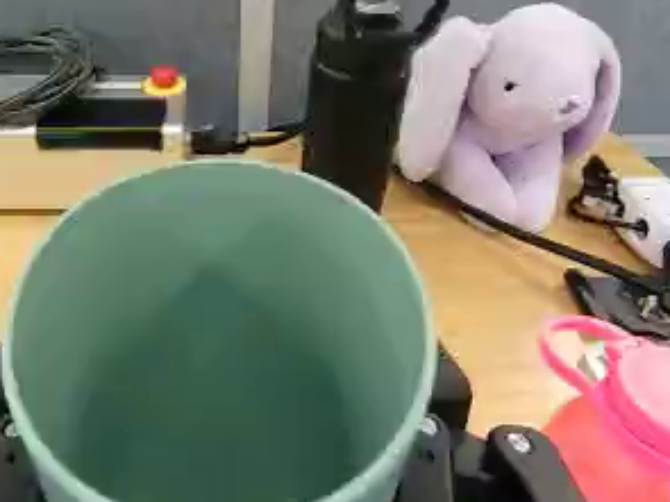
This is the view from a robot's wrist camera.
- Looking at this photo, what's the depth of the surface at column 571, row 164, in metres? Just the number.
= 0.71
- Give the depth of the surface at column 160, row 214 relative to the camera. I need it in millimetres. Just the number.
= 120
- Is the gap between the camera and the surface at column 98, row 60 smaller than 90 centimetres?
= Yes
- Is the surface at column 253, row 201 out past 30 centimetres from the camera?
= No
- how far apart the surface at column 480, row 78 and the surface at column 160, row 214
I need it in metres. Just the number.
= 0.47
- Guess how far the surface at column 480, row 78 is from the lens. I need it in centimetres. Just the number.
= 53
